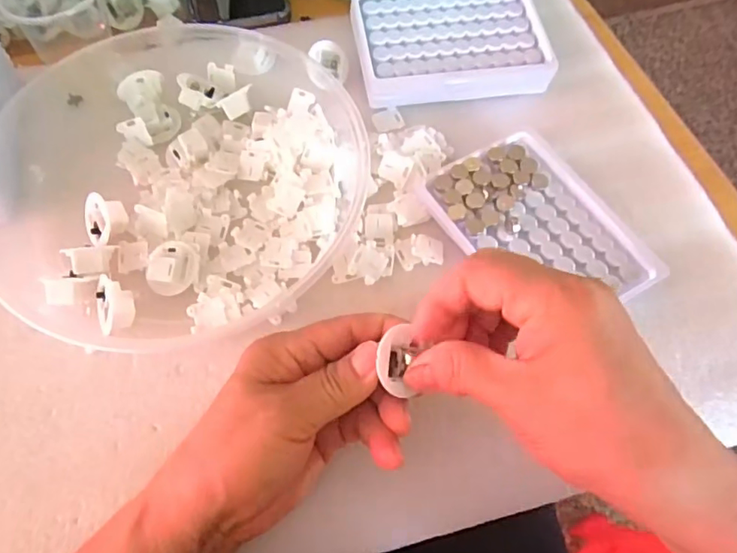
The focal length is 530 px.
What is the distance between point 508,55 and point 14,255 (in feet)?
1.14

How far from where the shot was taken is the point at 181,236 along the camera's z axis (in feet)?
1.04

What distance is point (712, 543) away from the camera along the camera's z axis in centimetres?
18.7

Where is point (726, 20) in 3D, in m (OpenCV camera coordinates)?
(1.028, -0.738, 1.602)

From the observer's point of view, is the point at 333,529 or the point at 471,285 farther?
the point at 333,529

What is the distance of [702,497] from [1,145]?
1.316 feet

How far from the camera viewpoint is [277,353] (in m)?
0.24

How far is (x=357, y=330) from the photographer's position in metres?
0.25

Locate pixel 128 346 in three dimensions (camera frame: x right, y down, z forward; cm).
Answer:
(-13.7, 4.0, 29.1)

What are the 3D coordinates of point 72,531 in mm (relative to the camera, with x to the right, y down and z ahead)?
(-147, 126, 250)

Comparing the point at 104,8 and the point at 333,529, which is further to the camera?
the point at 104,8

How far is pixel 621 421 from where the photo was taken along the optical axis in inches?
7.40

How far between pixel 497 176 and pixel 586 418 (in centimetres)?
19.0

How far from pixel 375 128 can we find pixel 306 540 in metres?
0.26

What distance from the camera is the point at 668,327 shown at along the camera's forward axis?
1.046ft

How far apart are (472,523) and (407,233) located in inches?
6.62

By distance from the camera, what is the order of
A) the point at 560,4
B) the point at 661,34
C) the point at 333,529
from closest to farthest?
the point at 333,529 → the point at 560,4 → the point at 661,34

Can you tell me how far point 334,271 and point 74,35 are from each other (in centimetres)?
29.6

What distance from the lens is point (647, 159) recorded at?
0.38 metres

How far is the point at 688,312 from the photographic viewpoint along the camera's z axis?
0.32m

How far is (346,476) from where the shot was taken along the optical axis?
0.886 ft

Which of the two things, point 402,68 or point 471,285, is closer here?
point 471,285

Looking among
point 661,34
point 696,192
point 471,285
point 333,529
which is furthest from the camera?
point 661,34
